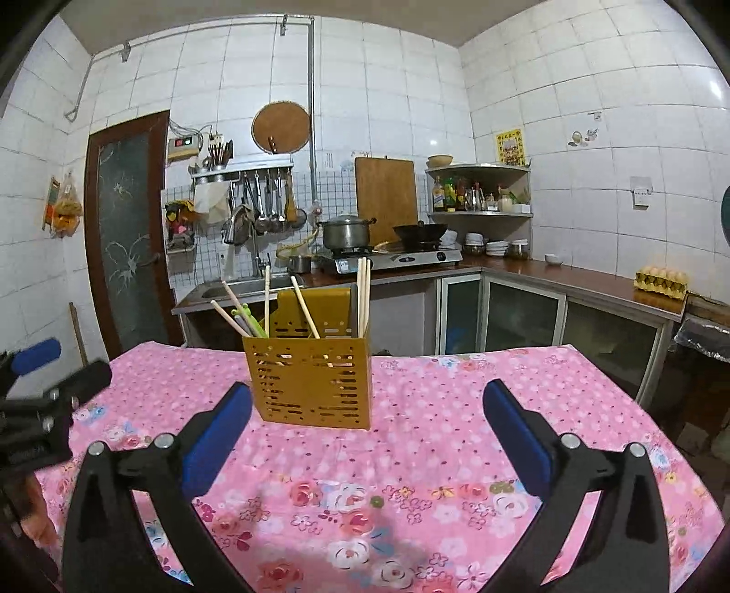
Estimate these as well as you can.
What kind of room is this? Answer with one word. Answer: Kitchen
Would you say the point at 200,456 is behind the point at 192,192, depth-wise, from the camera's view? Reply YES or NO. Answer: NO
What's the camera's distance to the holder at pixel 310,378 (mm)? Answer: It's about 322 millimetres away.
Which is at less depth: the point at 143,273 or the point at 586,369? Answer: The point at 586,369 sits closer.
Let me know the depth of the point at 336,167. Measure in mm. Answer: It's roughly 1614 millimetres from the lens.
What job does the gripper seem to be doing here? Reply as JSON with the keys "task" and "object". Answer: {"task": "placing or picking up sticks at a holder", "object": "slotted holder with sticks in it"}
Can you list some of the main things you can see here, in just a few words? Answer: Holder with sticks, flowered tablecloth, stove, pot, wok, cutting boards, utensils, eggs, cabinets, door
